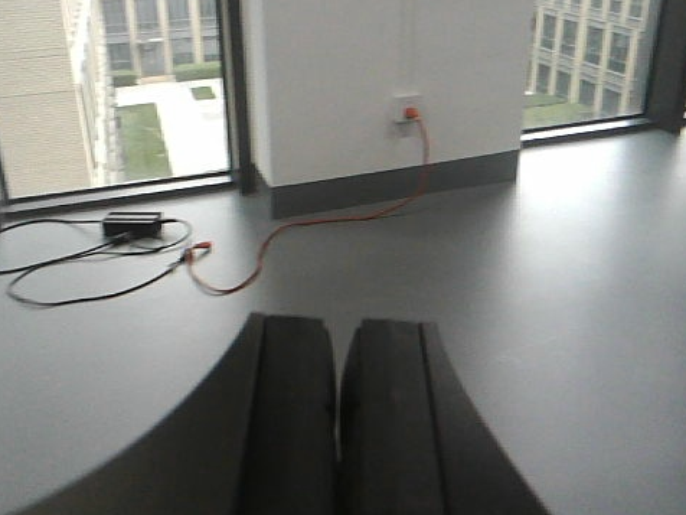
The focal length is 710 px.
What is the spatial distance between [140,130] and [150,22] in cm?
41.2

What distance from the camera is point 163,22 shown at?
97.91 inches

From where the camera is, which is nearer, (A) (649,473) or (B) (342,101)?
(A) (649,473)

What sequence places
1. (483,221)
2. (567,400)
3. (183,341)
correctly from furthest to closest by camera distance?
(483,221) > (183,341) > (567,400)

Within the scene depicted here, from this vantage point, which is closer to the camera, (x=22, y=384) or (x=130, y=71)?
(x=22, y=384)

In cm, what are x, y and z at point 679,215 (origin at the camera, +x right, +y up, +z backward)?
(99.1, 12.6, -213.4)

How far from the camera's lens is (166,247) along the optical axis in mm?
2072

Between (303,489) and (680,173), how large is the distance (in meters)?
2.624

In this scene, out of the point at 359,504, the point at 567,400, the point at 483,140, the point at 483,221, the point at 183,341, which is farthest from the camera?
the point at 483,140

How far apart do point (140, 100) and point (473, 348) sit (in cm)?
156.8

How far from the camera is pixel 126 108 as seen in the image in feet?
8.393

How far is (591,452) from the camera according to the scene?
1335 mm

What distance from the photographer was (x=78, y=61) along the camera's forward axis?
2.467 m

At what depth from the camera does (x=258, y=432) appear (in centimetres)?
9.0

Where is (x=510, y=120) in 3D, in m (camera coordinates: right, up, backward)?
(0.581, 0.475, -2.454)

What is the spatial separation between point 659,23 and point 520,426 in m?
2.088

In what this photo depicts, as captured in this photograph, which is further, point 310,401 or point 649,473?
point 649,473

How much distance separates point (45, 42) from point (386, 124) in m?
1.151

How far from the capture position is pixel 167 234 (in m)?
2.136

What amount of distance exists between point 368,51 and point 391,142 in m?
0.313

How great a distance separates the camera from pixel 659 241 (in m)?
2.000

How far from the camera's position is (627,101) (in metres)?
2.918

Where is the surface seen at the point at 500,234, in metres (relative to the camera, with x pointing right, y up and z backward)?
(0.458, 0.068, -2.077)
